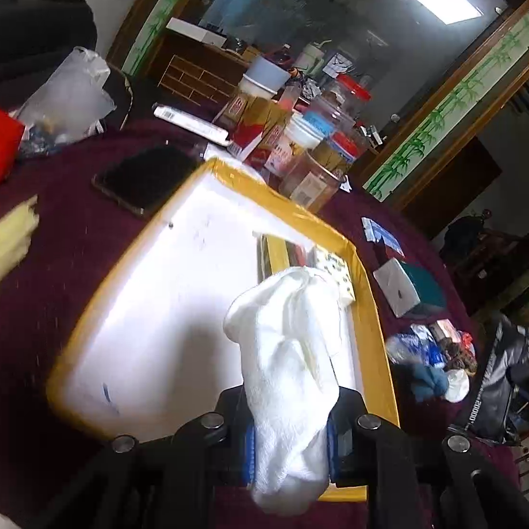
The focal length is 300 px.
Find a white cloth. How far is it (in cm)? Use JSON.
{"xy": [283, 323], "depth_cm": 11.9}
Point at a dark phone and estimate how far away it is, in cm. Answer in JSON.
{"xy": [144, 181], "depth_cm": 27.4}
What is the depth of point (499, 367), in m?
0.202
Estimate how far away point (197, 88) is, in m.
1.090
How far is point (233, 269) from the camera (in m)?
0.279
